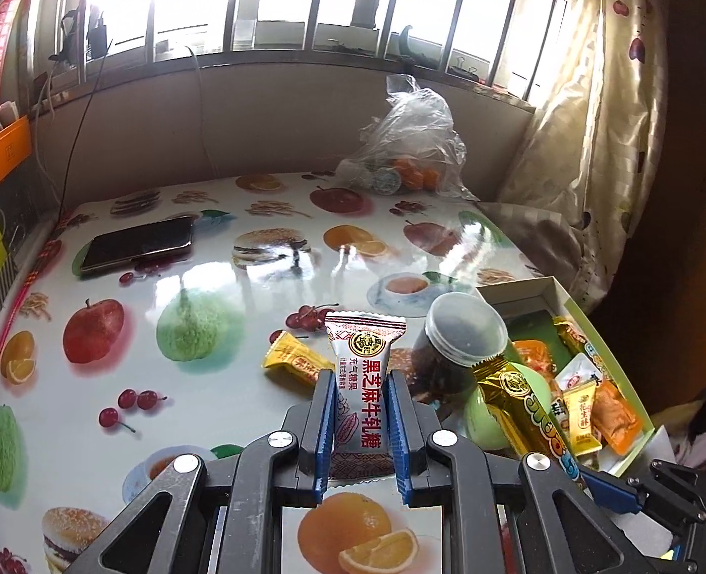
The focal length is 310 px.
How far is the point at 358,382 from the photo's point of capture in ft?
0.360

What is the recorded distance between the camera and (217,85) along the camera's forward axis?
1.318 ft

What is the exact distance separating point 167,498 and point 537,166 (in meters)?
0.861

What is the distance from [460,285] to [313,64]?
1.445ft

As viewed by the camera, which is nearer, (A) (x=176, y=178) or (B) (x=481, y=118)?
(A) (x=176, y=178)

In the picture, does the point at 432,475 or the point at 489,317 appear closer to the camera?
the point at 432,475

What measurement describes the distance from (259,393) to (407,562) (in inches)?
6.71

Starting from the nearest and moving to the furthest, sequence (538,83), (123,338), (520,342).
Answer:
1. (123,338)
2. (520,342)
3. (538,83)

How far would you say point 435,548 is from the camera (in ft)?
0.501

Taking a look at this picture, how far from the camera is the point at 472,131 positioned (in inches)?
24.29

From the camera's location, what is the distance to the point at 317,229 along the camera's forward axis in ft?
1.302

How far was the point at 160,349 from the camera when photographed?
23.5cm

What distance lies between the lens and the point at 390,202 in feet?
1.600

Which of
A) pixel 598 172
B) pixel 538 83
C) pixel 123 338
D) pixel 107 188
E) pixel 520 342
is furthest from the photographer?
pixel 538 83

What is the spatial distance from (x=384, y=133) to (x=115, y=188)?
47.5 centimetres

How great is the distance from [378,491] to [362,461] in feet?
0.393

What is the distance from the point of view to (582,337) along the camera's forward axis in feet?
0.934

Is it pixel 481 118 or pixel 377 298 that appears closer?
pixel 377 298

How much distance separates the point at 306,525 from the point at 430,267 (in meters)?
0.308

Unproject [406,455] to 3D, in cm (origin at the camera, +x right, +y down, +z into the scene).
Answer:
(1.4, 4.3, 7.1)

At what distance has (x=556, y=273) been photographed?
614 millimetres

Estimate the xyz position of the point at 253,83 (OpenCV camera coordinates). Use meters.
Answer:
(-0.168, -0.346, 0.423)

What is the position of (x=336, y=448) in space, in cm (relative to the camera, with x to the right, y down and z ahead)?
(-0.6, 5.6, 9.8)
